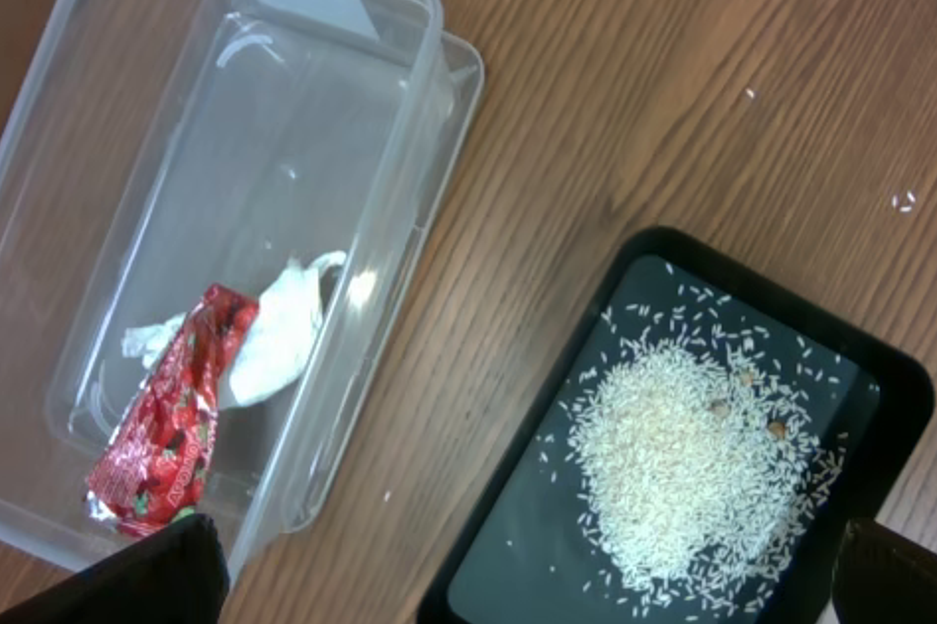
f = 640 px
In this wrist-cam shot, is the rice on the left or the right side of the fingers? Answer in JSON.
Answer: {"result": "right"}
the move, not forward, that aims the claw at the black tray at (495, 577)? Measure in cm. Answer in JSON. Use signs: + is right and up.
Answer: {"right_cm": -2.0, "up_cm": -23.0}
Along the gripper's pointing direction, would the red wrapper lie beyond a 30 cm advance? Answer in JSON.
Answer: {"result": false}
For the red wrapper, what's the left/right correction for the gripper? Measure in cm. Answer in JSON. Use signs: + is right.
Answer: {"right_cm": -18.9}
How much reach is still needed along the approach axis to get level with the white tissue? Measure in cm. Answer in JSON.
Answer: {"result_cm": 25.4}
